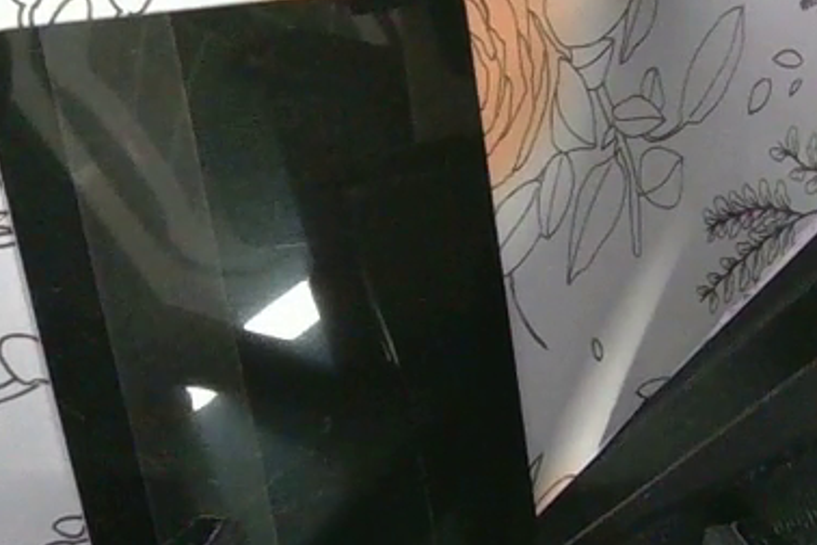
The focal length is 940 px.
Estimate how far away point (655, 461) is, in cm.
12.5
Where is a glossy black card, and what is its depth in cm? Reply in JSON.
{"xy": [240, 145], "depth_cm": 9.9}
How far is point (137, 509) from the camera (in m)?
0.096
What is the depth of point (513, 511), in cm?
12.4
